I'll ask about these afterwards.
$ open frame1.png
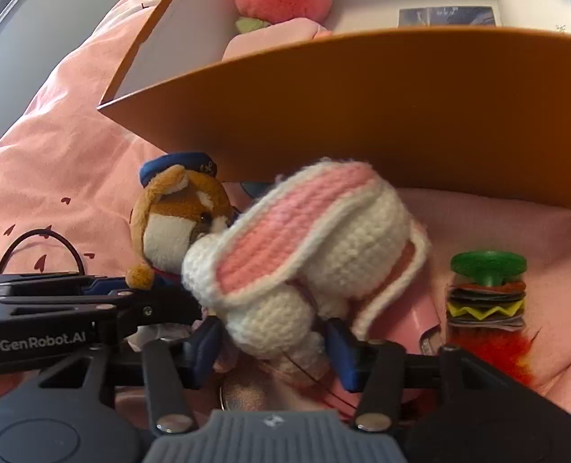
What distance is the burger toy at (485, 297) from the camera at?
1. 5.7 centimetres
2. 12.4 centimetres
2. 12.4 centimetres
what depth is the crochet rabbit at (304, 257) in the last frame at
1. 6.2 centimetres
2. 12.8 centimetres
2. 12.8 centimetres
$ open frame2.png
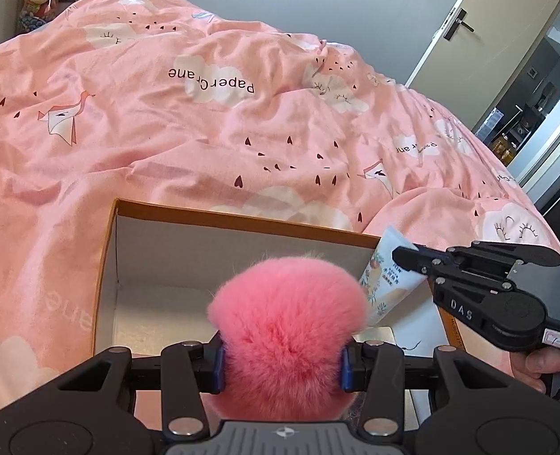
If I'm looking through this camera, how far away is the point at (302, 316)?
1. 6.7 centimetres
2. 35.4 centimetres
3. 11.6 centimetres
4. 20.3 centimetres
3. 11.6 centimetres
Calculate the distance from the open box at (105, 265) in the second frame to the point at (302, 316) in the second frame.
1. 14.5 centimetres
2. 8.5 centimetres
1. 14.5 centimetres
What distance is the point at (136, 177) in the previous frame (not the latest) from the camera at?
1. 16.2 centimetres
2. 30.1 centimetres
2. 30.1 centimetres
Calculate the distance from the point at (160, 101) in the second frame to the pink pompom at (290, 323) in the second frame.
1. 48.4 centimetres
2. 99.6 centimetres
1. 48.4 centimetres
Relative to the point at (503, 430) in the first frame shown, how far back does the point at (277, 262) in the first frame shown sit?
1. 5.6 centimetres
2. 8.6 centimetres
2. 8.6 centimetres
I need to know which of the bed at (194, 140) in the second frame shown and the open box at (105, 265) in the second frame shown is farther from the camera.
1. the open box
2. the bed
2. the bed
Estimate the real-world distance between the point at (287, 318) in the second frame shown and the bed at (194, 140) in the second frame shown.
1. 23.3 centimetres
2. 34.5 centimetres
2. 34.5 centimetres
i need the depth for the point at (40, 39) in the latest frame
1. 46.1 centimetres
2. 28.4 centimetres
1. 46.1 centimetres
